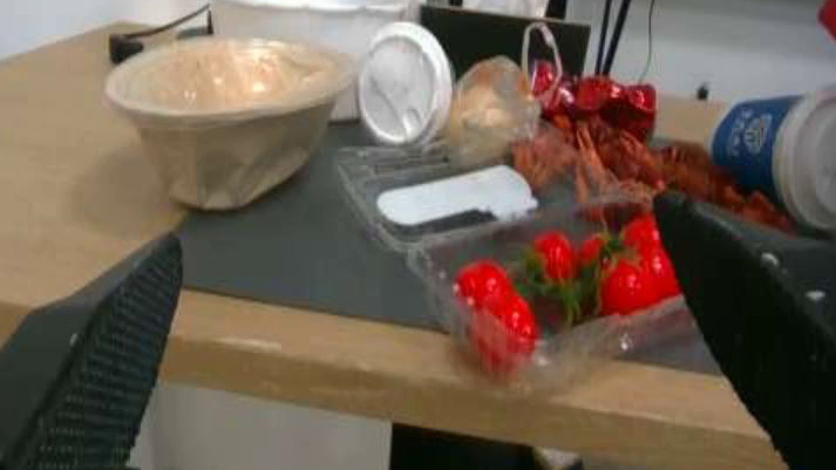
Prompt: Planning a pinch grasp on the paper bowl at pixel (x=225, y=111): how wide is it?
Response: Best guess: 11.8cm.

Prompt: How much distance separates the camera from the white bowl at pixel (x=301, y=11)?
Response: I'd estimate 49.6cm.

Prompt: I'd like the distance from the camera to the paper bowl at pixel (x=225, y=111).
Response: About 31.6cm.

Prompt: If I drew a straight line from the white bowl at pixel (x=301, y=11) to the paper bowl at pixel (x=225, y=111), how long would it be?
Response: Close to 19.9cm.

